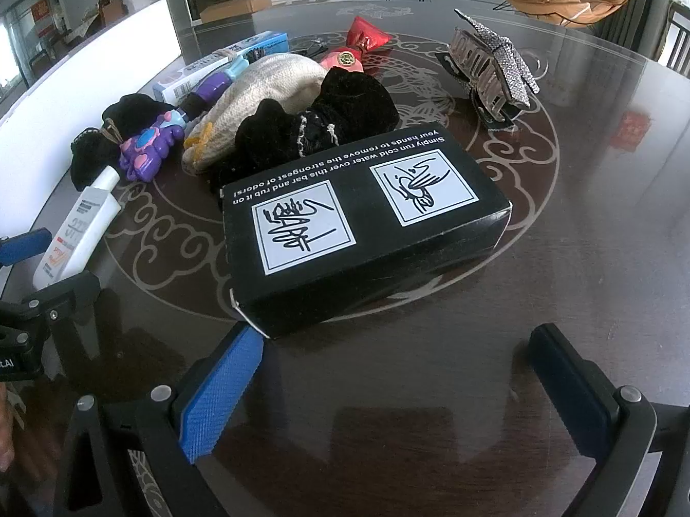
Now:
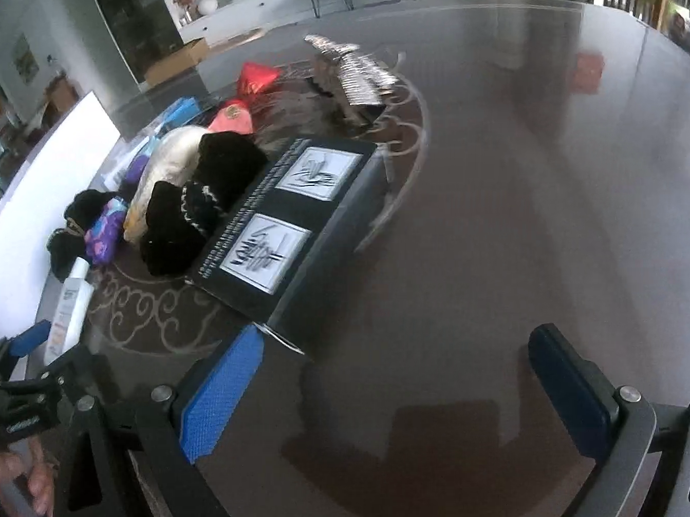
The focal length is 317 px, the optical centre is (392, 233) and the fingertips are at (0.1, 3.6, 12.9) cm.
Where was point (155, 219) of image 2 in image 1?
[255, 143]
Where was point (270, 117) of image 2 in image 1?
[383, 79]
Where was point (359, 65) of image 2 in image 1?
[516, 61]
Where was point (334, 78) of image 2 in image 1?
[481, 64]
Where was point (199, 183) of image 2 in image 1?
[322, 118]
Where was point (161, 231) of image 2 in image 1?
[258, 160]
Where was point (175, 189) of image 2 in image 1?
[285, 116]
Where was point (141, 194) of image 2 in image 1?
[224, 111]
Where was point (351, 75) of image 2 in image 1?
[510, 67]
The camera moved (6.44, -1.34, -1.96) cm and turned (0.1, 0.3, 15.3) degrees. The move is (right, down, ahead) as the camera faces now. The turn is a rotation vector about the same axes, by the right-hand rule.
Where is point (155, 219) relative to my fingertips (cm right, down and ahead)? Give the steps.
Same point in image 1: (255, 143)
Lens distortion: too large to triangulate
Depth ≈ 14.6 cm
Right of the camera ≈ -13.7 cm
Down from the camera ≈ -0.8 cm
From the fingertips = (right, down, depth) - fingertips = (-13.7, -0.8, 14.6) - (0.1, 3.6, 12.9) = (-13.8, -4.4, 1.7) cm
Is that point where the fingertips would close? no
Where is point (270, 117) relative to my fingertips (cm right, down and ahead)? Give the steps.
Same point in image 1: (383, 79)
Lens distortion: too large to triangulate
Depth ≈ 24.2 cm
Right of the camera ≈ -10.3 cm
Down from the camera ≈ -9.8 cm
From the fingertips = (right, down, depth) - fingertips = (-10.3, -9.8, 24.2) - (0.1, 3.6, 12.9) = (-10.4, -13.4, 11.3) cm
Is that point where the fingertips would close? no
